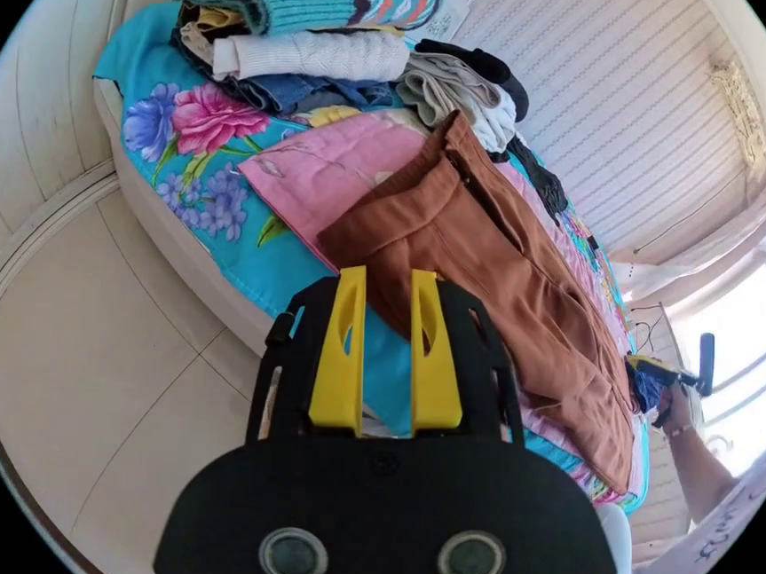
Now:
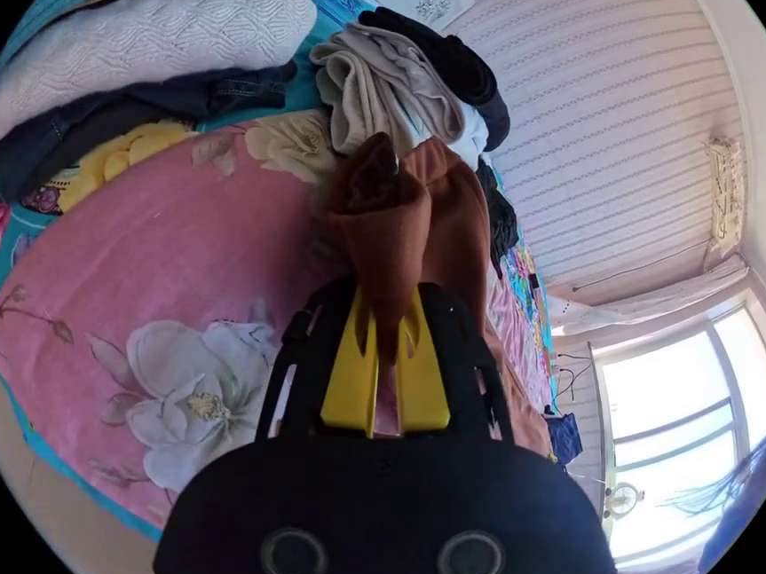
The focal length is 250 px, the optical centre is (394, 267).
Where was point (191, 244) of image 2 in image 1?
[389, 148]
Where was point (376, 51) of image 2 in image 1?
[433, 66]
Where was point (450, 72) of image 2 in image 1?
[482, 69]
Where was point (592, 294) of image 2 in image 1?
[653, 254]
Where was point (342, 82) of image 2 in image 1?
[419, 88]
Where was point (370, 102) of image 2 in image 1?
[441, 95]
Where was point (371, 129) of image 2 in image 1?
[447, 110]
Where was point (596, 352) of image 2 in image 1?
[668, 311]
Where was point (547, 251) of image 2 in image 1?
[600, 219]
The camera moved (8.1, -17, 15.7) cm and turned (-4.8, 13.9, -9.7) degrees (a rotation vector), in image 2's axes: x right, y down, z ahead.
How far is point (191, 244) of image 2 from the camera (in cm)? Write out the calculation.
Same point in image 1: (389, 148)
Lens distortion: too large to triangulate
Depth: about 12.9 cm
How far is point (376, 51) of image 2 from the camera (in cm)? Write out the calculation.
Same point in image 1: (433, 66)
Lens distortion: too large to triangulate
Depth: about 24.5 cm
